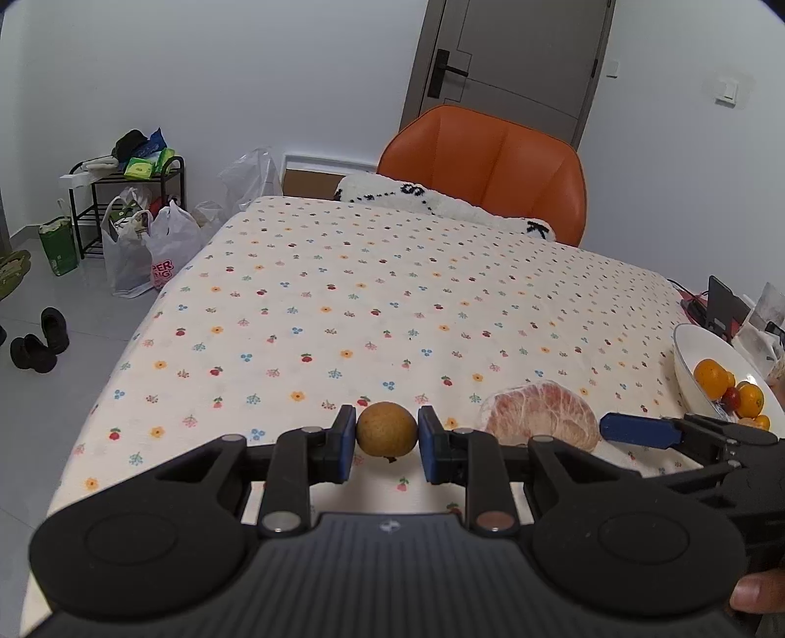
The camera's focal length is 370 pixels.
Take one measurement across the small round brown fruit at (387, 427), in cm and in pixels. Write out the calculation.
Real size ≈ 2.3 cm
Endpoints: (384, 456), (390, 402)
Size in pixels = √((390 - 384)² + (456 - 402)²) = 54 px
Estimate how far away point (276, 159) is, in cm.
149.5
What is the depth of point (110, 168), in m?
1.204
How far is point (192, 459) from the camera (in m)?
0.081
